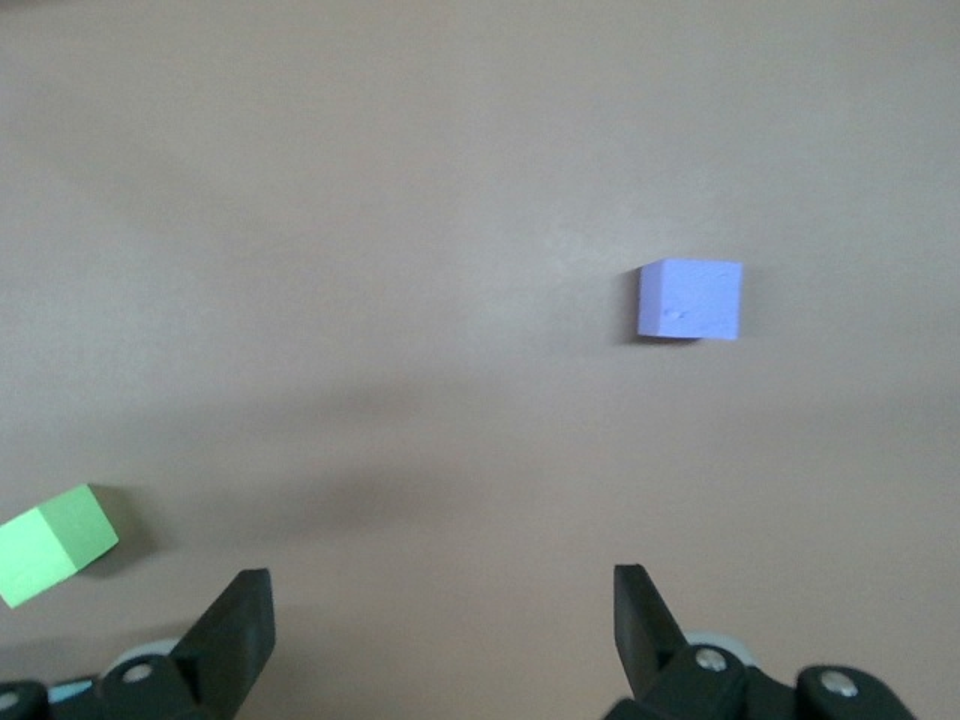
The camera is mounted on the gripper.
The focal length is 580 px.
Operator: Give the horizontal offset in the image from the fingertips to the purple block located at column 687, row 296.
Robot: 16.8cm right
Operator: How far is the green block located at column 48, row 543 from my fingertips?
Robot: About 43.4cm
Operator: Vertical offset of the purple block located at column 687, row 296 w.r.t. gripper axis, tool frame.
Robot: 7.7cm up
Operator: How far does the hand have to reach forward to get level with the purple block located at column 687, row 296?
Robot: About 28.4cm
